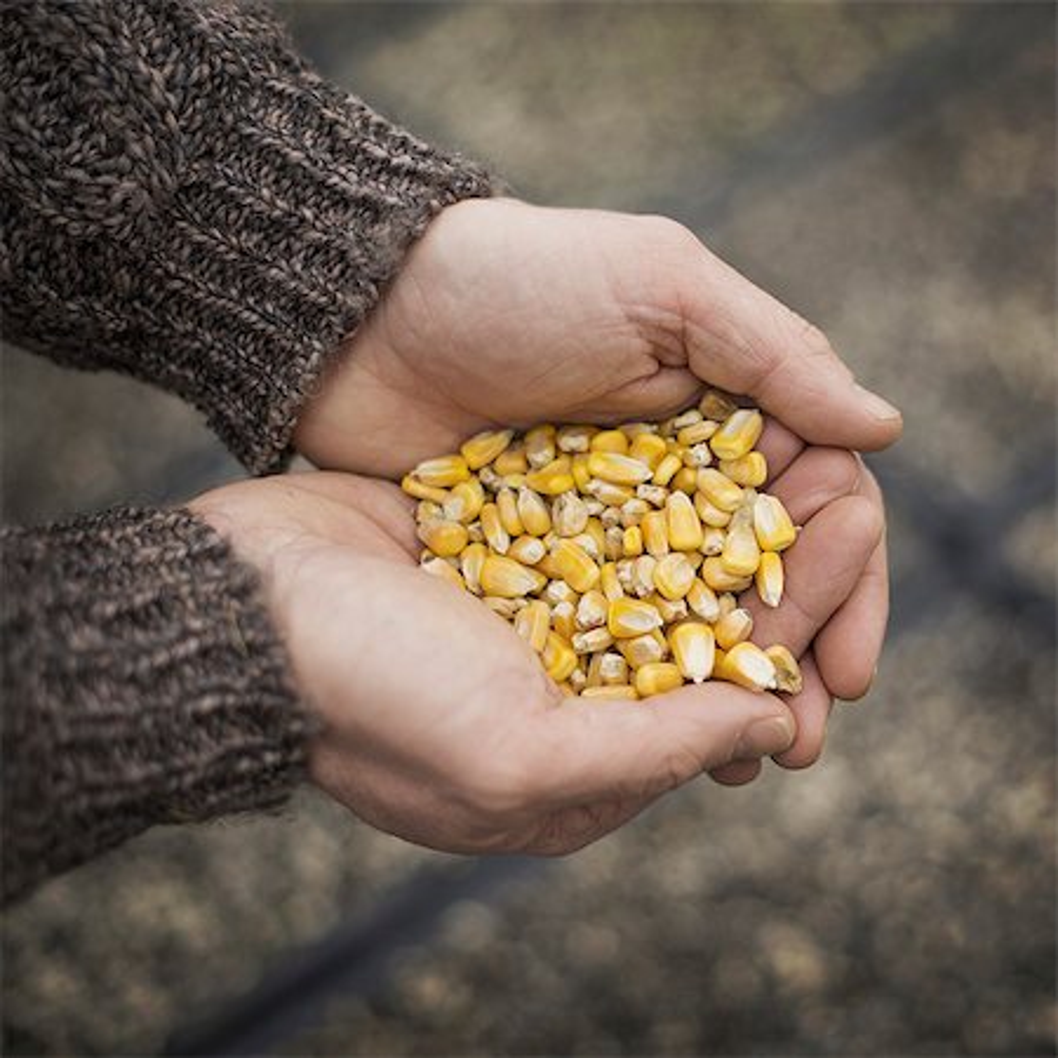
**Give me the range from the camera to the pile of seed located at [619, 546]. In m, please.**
0.487 metres

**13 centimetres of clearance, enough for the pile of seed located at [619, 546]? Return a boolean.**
true

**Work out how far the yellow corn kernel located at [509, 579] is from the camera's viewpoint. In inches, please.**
18.9 inches

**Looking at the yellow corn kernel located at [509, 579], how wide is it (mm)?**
8 millimetres

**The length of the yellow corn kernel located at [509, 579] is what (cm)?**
1.3 centimetres

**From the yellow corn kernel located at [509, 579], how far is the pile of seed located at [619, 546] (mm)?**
26 millimetres

